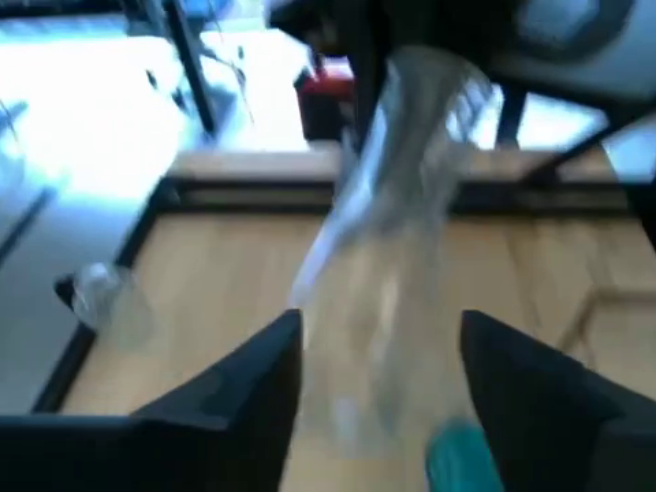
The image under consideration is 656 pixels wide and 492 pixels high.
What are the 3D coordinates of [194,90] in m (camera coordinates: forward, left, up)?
(2.227, 0.664, 0.774)

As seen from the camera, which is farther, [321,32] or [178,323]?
[178,323]

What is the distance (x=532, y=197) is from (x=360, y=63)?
514 millimetres

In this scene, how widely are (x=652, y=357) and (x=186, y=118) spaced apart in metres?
2.652

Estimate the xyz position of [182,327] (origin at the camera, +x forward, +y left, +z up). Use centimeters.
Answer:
(55.8, 18.2, -10.2)

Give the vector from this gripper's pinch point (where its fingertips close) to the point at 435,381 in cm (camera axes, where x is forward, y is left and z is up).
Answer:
(36.7, -10.4, -12.8)

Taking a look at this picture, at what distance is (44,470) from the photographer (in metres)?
0.036

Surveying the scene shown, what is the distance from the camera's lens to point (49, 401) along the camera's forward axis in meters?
0.494

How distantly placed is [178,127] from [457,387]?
2446 millimetres

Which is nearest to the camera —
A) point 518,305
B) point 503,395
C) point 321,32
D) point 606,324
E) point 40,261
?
point 503,395

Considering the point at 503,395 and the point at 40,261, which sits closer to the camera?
the point at 503,395

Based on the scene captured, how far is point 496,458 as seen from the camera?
0.281ft

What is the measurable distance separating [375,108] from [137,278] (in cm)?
52.3

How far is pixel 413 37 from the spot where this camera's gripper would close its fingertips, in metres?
0.133

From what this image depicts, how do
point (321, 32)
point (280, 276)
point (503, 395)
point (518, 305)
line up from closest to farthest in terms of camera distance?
point (503, 395) < point (321, 32) < point (518, 305) < point (280, 276)

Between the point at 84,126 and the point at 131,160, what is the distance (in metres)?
0.559

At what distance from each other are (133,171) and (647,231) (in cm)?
227.9

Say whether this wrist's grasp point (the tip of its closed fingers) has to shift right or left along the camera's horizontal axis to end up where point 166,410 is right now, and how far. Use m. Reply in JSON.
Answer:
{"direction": "left", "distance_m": 0.035}

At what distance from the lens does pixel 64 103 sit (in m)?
2.867

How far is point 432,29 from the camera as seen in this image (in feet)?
0.595

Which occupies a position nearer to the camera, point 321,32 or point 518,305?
point 321,32

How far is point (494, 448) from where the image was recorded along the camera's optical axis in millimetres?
87

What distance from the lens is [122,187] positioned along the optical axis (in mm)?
2224

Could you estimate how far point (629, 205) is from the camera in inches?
23.85

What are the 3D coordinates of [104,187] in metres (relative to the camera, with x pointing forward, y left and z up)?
(2.240, 1.118, 0.291)

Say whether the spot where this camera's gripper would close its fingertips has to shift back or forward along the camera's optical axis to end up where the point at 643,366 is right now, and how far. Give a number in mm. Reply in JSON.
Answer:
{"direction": "forward", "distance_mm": 207}

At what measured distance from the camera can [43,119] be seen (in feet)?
9.049
